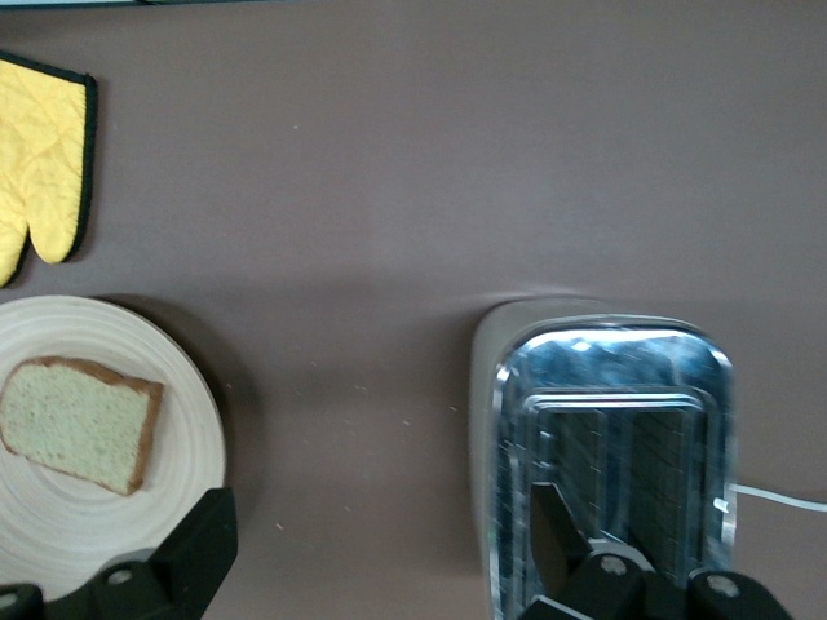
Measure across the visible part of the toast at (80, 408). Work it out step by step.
Actual size ≈ 11.4 cm
Edges: (61, 472), (95, 363)
Size in the image = sqrt((95 - 61)^2 + (472 - 363)^2) = 114 px
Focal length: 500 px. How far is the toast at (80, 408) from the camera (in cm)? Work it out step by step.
Depth = focal length * actual size / size in the image = 500 * 11.4 / 114 = 50.0 cm
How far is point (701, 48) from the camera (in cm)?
45.6
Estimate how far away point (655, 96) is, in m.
0.46
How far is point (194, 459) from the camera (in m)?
0.48
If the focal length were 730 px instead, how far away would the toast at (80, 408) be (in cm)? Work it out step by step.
Depth = focal length * actual size / size in the image = 730 * 11.4 / 114 = 73.0 cm
